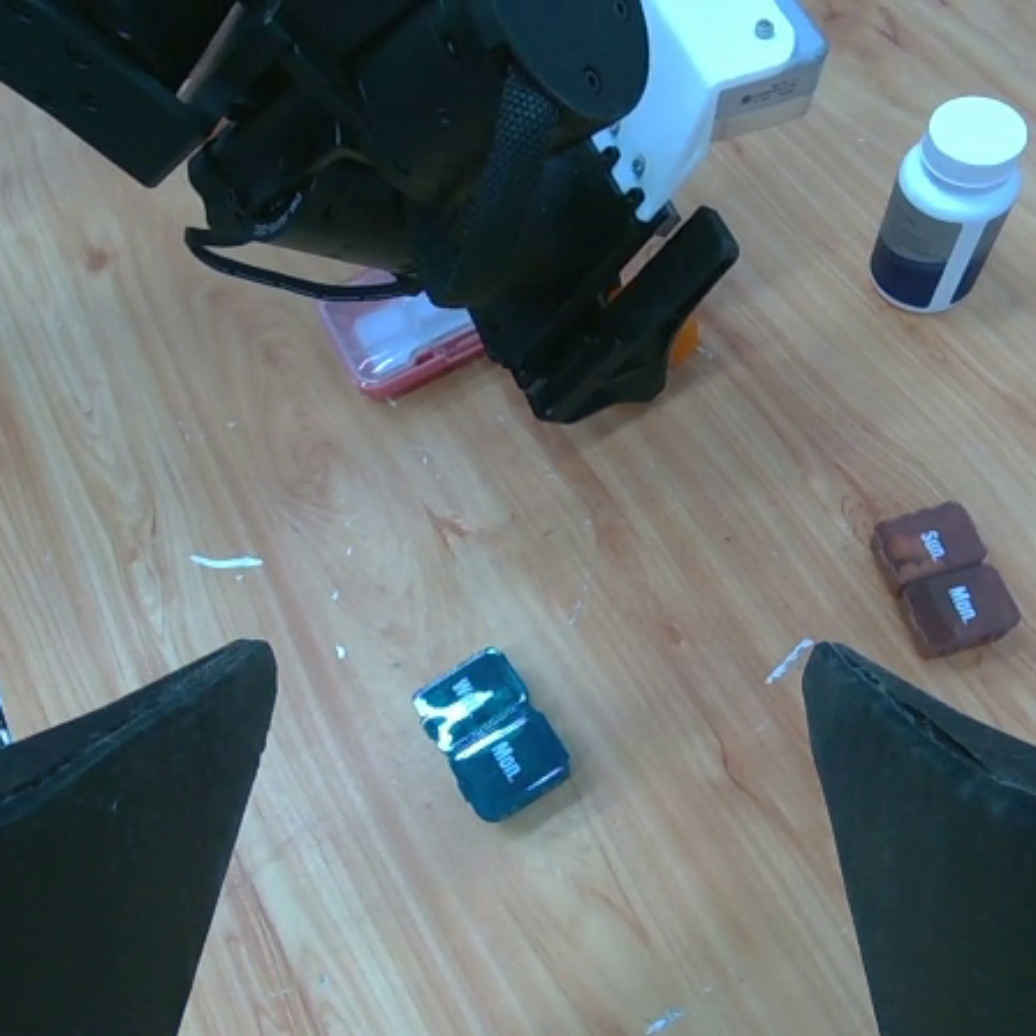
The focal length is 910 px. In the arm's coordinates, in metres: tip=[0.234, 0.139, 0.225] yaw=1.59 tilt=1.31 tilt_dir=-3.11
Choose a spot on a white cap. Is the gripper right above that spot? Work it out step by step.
White cap: pixel (976, 137)
Going straight down, the gripper lands at: (581, 839)
Gap right in the picture ~ 0.164 m
Gap up in the picture ~ 0.259 m
Picture right, in the arm's axes = (cos(yaw), sin(yaw)) = (cos(1.59), sin(1.59)) = (-0.019, 1.000)
Picture up, in the arm's axes = (-sin(yaw), cos(yaw)) = (-1.000, -0.019)
Move = gap right * picture right + gap up * picture up = 0.164 * (-0.019, 1.000) + 0.259 * (-1.000, -0.019) = (-0.262, 0.159) m
Target = tip + move = (0.234, 0.139) + (-0.262, 0.159) = (-0.028, 0.298) m
Distance to move = sqrt((-0.262)**2 + 0.159**2) = 0.306 m
Lined up (within 0.02 m)? 0.306 >= 0.02, so no
